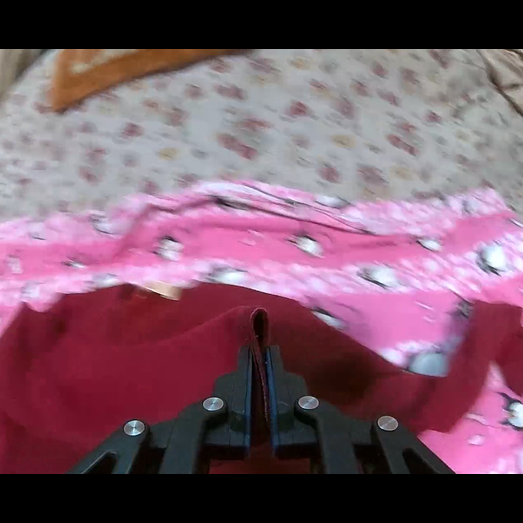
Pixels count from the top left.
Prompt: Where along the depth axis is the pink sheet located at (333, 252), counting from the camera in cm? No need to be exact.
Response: Maybe 32 cm.

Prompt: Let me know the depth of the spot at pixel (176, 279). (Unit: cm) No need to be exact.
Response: Looks like 30 cm.

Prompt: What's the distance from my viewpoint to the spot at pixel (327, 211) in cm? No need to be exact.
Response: About 32 cm from the camera.

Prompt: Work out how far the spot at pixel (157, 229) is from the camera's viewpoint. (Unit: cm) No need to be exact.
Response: 33 cm from the camera.

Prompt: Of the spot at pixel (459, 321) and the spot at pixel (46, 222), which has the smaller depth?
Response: Looks like the spot at pixel (459, 321).

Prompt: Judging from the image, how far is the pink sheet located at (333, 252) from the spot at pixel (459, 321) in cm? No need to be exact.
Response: ~18 cm

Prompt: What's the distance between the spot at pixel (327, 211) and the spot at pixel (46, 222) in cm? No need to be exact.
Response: About 46 cm apart.

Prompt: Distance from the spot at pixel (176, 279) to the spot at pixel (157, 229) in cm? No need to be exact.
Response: 8 cm

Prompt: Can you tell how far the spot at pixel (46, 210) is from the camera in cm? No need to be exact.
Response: Roughly 36 cm.

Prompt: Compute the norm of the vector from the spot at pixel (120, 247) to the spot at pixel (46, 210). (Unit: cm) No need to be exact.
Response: Estimated: 22 cm.

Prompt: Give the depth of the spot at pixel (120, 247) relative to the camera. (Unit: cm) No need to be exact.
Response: I'd estimate 34 cm.

